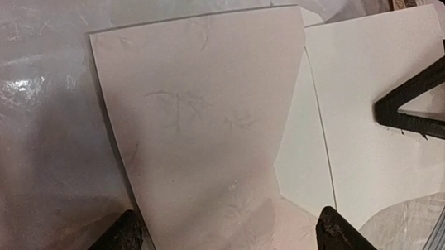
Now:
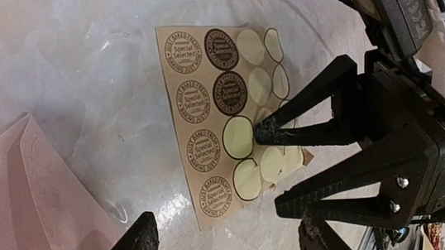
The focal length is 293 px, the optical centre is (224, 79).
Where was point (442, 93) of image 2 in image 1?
out of view
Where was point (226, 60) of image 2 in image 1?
hidden
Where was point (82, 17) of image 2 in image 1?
out of view
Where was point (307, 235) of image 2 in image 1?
on the gripper
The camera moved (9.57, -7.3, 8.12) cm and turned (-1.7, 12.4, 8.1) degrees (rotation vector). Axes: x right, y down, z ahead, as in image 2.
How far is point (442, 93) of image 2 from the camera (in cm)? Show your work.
Same point in image 1: out of view, so can't triangulate
Estimated depth ≈ 12.3 cm
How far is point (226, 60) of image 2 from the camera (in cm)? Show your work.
Same point in image 1: hidden, so can't triangulate
Estimated depth ≈ 18.6 cm
